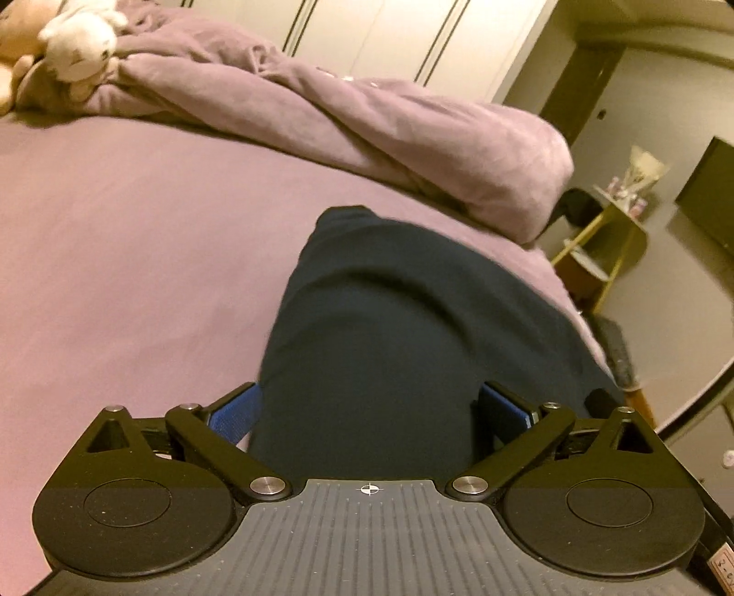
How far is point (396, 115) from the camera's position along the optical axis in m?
0.555

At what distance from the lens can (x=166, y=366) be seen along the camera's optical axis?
0.205 m

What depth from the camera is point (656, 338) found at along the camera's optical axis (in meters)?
1.392

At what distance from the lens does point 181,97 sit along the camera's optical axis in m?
0.489

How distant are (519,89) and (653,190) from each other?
206.3cm

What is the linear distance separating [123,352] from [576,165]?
3132mm

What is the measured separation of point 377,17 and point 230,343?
2053mm

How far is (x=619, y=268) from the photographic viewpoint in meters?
1.772

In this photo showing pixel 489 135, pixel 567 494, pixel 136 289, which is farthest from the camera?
pixel 489 135

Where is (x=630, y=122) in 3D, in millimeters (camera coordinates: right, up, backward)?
(1952, 1366, -1795)

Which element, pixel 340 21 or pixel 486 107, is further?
pixel 340 21

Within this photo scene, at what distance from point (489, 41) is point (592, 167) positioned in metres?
1.339

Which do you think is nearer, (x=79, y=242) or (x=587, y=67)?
(x=79, y=242)

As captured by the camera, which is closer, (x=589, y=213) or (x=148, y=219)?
(x=148, y=219)

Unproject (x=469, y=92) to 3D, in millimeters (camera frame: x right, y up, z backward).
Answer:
(586, 1249, -1732)

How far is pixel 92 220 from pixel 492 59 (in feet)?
6.966

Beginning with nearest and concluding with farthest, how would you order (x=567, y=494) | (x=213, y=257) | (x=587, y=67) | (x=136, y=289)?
(x=567, y=494) < (x=136, y=289) < (x=213, y=257) < (x=587, y=67)

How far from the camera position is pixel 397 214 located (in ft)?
1.750

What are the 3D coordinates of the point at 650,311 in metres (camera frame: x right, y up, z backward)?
(1.563, -0.044, -1.477)

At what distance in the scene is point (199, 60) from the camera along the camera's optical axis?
1.709ft

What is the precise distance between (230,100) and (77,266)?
16.79 inches

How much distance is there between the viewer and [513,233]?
635 millimetres

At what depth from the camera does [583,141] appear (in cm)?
233.3
